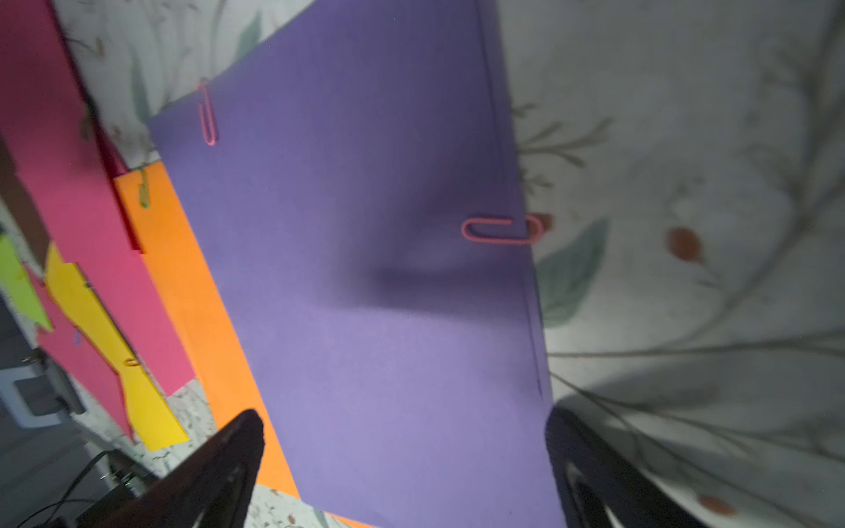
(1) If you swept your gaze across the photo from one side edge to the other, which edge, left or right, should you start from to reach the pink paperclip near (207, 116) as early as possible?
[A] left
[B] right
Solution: A
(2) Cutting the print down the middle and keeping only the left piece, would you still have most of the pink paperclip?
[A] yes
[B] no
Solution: A
